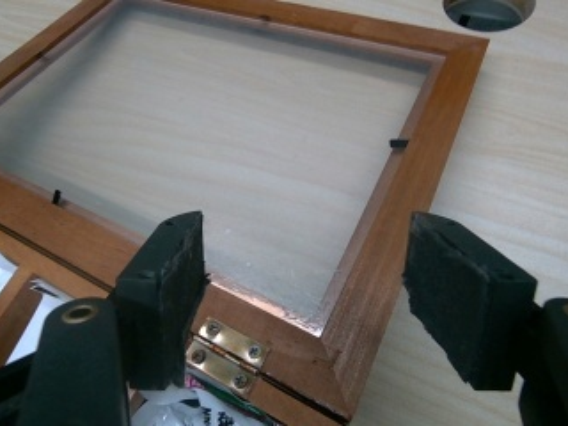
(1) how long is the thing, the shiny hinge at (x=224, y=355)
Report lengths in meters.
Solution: 0.024
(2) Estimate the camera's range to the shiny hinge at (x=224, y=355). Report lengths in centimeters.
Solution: 12.1
